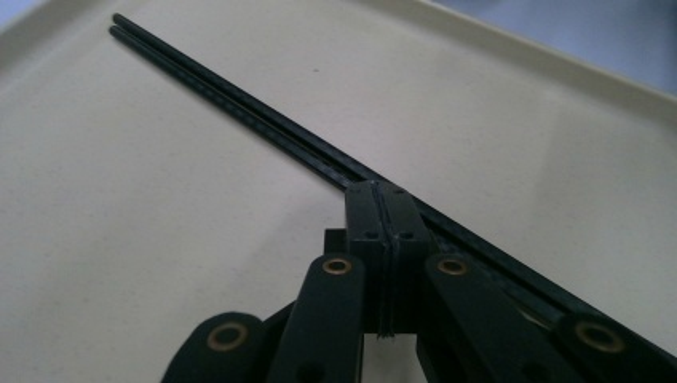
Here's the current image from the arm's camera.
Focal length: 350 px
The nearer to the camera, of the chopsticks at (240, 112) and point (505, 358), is point (505, 358).
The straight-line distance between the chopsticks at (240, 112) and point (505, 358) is 114 mm.
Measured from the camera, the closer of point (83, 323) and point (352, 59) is point (83, 323).
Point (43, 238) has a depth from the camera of 106 mm.
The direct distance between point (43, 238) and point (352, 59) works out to 125 mm.
